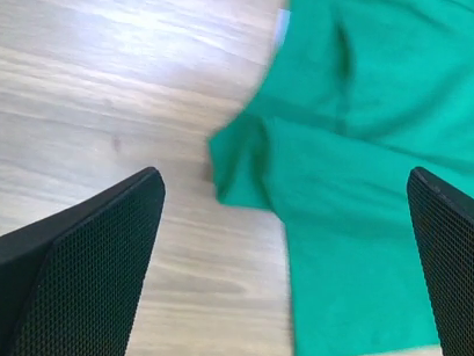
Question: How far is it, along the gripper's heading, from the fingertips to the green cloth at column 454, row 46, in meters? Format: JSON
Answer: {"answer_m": 0.165}

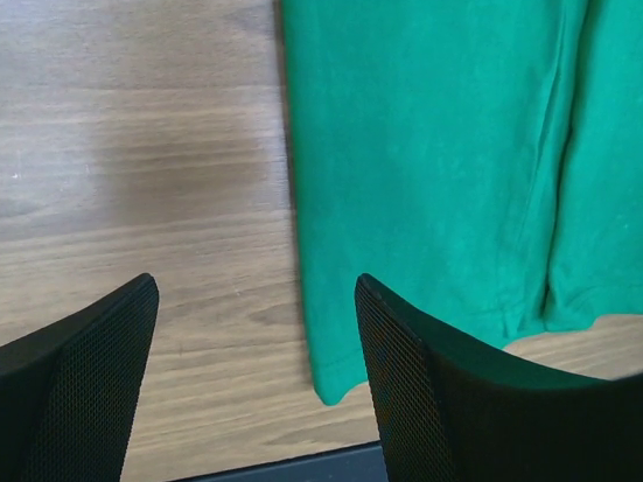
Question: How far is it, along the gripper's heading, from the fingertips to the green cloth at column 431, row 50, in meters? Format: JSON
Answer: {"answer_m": 0.092}

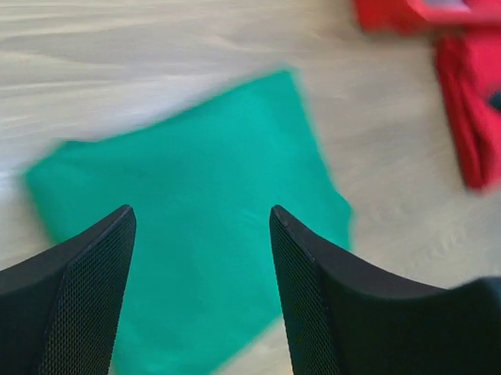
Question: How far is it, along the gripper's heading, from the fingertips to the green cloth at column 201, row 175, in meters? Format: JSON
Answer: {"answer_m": 0.101}

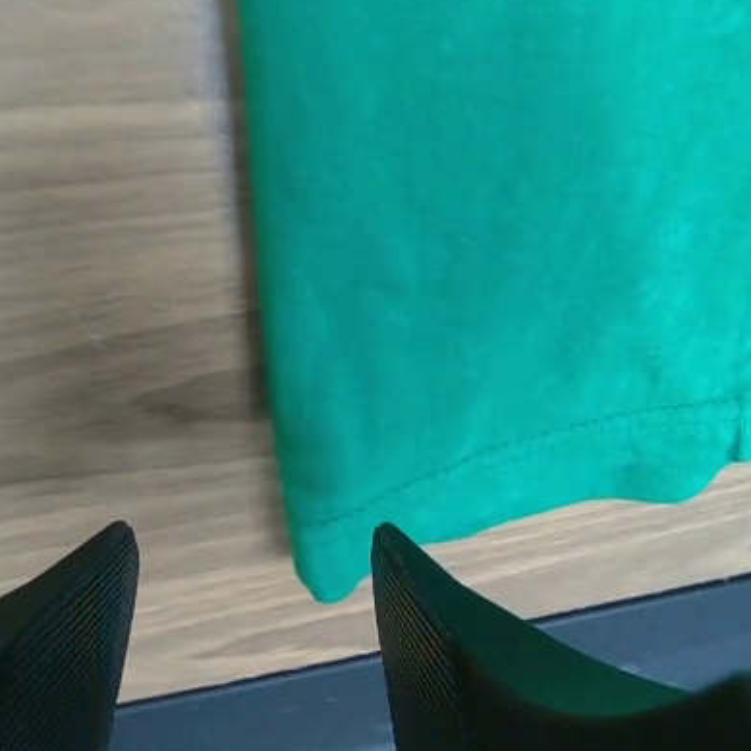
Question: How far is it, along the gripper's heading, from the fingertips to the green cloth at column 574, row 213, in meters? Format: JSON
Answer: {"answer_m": 0.041}

